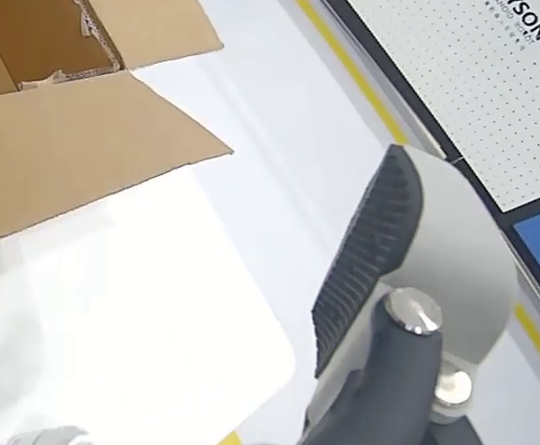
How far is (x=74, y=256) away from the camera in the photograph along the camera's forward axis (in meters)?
0.459

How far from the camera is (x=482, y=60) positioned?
7.179ft

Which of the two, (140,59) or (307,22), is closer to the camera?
(140,59)

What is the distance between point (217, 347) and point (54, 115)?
12.08 inches

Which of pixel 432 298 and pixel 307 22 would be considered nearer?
pixel 432 298

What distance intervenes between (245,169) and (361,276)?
1.503 metres

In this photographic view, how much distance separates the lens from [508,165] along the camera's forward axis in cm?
229.9

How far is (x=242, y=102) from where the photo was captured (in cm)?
172.5

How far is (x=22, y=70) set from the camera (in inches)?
17.93

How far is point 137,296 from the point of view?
0.490 metres

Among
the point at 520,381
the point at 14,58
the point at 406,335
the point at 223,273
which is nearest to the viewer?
the point at 406,335

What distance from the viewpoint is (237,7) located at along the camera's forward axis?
76.74 inches

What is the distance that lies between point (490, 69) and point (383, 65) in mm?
433

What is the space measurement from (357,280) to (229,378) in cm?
45.1

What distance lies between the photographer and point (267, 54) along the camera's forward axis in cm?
193.5

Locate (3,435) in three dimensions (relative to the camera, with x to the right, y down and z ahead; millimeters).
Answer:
(-202, 168, 375)

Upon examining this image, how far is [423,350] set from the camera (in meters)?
0.087

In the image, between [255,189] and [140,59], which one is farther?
[255,189]

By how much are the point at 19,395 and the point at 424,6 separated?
7.416ft

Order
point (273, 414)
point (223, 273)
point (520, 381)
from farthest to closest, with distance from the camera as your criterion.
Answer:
point (520, 381) > point (273, 414) > point (223, 273)

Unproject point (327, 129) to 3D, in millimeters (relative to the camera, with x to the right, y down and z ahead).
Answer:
(208, -319, 1979)

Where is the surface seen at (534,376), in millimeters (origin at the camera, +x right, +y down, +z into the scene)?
(924, 557, 2162)

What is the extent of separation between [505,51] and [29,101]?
7.215ft
